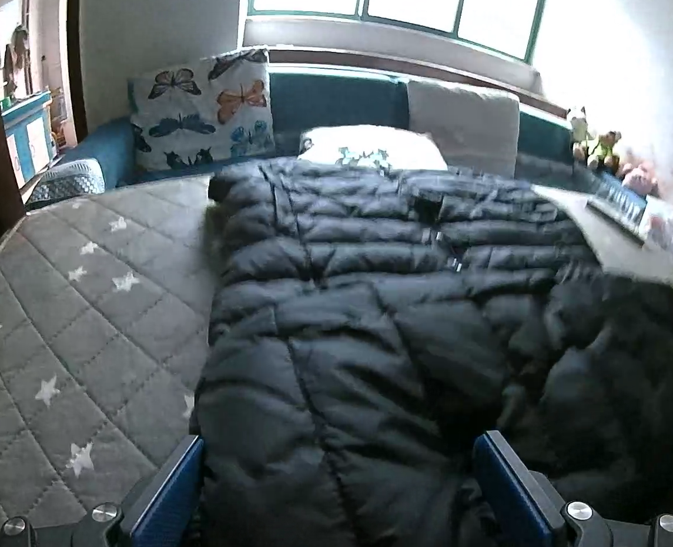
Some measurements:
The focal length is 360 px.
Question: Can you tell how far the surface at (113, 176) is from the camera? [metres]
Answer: 1.167 metres.

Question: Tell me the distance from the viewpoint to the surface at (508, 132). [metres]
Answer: 1.575 metres.

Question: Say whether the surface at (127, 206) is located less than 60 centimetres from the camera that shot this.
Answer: Yes.

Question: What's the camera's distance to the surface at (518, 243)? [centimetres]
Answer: 35.1 centimetres.

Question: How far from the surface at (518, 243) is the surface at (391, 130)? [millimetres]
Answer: 1287 millimetres.

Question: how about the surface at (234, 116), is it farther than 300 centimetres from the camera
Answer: No.

